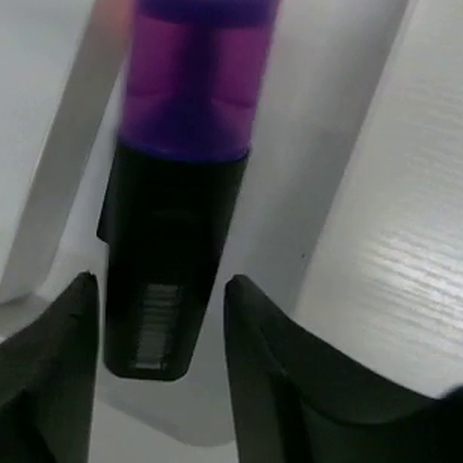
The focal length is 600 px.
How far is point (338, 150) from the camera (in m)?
0.200
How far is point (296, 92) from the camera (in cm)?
20.5
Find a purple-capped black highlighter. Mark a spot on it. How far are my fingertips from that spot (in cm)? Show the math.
Where the fingertips would meet: at (162, 286), depth ≈ 14.9 cm
Purple-capped black highlighter: at (201, 20), depth ≈ 13.2 cm
Forward = object depth - fingertip depth = 13.2 - 14.9 = -1.7 cm
Right of the fingertips ≈ 0.9 cm
Down from the fingertips ≈ -6.2 cm
Straight-line distance = sqrt(forward^2 + right^2 + down^2) = sqrt((-1.7)^2 + 0.9^2 + (-6.2)^2) = 6.5 cm
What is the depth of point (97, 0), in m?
0.186
